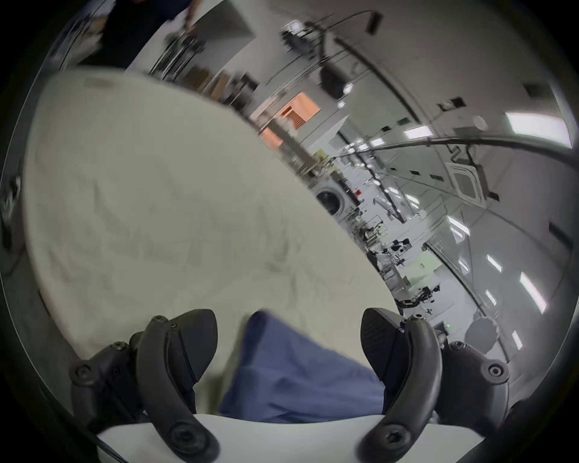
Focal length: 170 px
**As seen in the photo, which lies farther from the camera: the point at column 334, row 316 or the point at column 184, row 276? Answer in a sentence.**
For the point at column 334, row 316 versus the point at column 184, row 276, the deeper object is the point at column 334, row 316.

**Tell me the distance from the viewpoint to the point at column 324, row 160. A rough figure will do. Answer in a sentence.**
The camera depth at the point at column 324, row 160 is 725 cm.

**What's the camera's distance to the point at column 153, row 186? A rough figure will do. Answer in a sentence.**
Measured from the camera, the point at column 153, row 186 is 17 cm away.

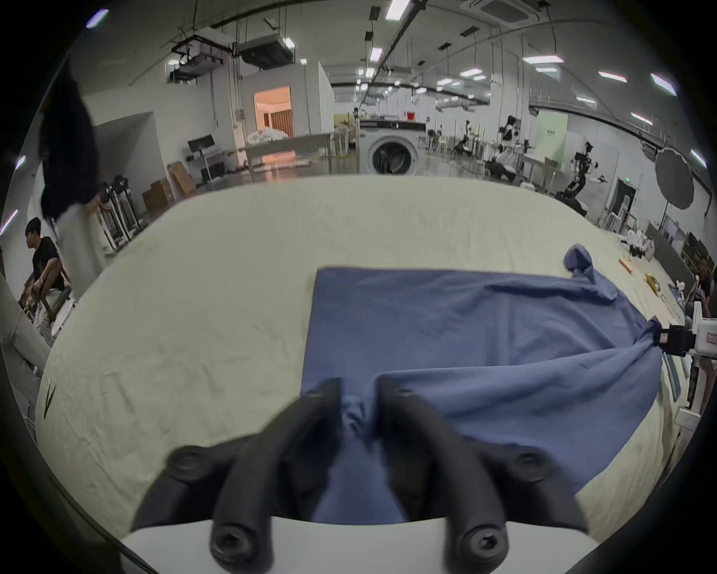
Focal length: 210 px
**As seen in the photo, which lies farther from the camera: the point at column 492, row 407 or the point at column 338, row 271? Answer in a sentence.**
For the point at column 492, row 407 versus the point at column 338, row 271, the deeper object is the point at column 338, row 271.

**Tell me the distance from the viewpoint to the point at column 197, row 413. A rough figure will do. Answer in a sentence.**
The camera depth at the point at column 197, row 413 is 14 cm.

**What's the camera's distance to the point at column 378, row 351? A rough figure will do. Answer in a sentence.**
Measured from the camera, the point at column 378, row 351 is 19 cm away.

